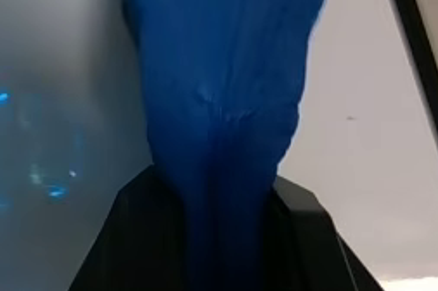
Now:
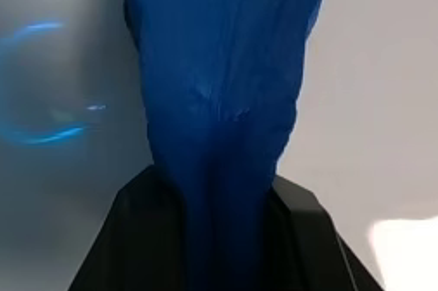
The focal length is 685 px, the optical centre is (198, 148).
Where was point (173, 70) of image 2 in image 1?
moved
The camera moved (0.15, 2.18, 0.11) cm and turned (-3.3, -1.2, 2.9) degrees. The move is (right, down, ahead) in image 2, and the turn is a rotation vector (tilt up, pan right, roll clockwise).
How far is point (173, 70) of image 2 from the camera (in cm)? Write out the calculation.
Match in image 1: it moved, so can't triangulate
Estimated depth ≈ 12.1 cm
